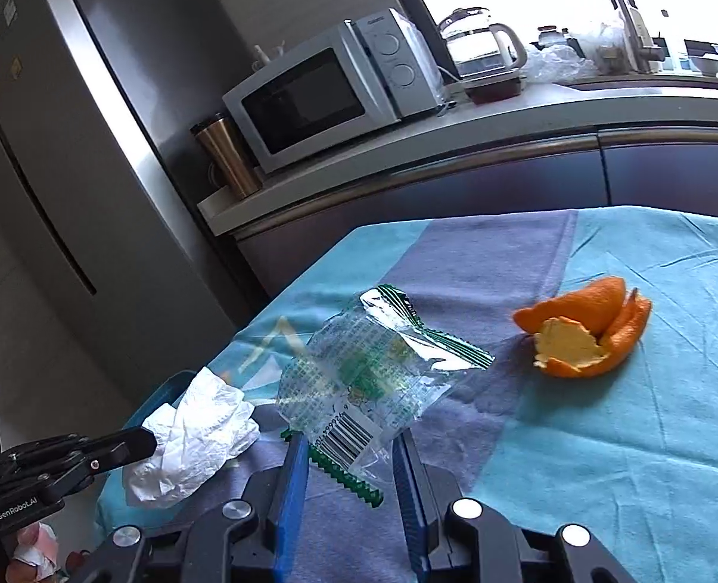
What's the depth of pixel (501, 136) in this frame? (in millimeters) 482mm.
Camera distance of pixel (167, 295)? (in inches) 31.4in.
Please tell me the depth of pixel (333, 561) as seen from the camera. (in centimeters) 13.9cm.
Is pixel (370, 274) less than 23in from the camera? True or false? True.
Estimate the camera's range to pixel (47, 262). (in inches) 35.6in.
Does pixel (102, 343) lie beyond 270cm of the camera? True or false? False.
